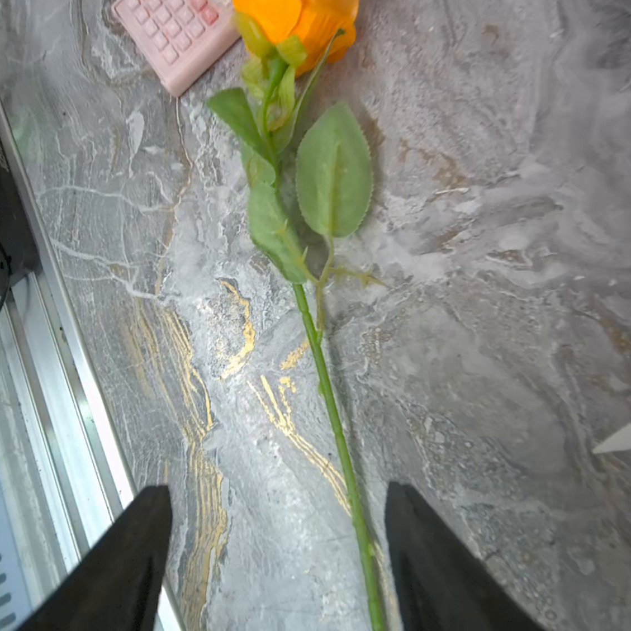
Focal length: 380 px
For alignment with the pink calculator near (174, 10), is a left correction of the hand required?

Yes

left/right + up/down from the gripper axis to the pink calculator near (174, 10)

Go 69 mm left and 129 mm up.

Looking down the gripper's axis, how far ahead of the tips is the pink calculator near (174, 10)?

217 mm or so.

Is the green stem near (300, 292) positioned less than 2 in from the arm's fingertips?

No

